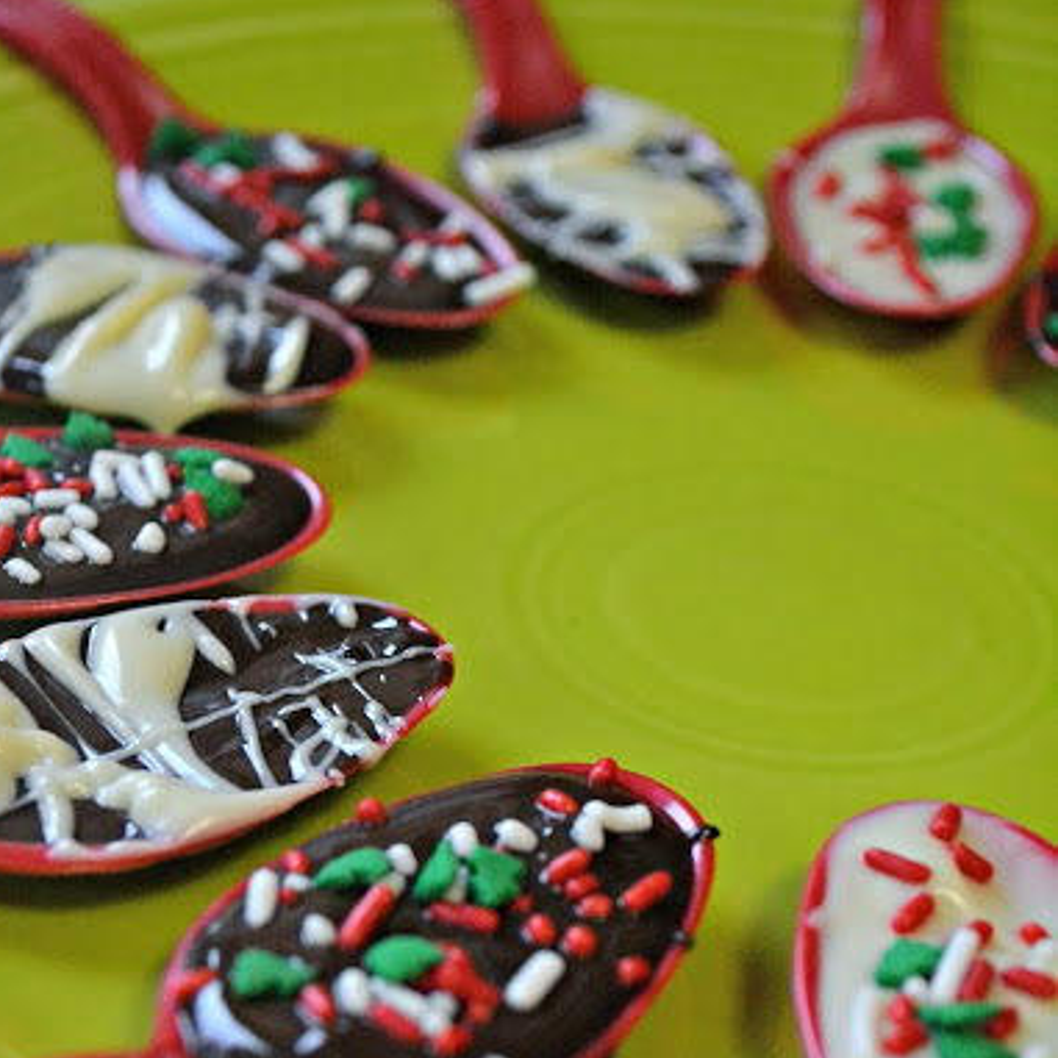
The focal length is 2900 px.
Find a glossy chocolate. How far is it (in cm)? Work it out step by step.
Position in the image: (481, 926)
Edges: (187, 1042), (709, 831)
Span in the image = √((709 - 187)² + (1042 - 831)²) = 563 px
Physical span ≈ 5.3 cm
Depth = focal length × physical span / span in the image = 2900 × 5.3 / 563 = 27.3 cm
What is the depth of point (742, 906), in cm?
29.4
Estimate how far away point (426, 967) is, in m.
0.269
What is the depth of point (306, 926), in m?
0.273
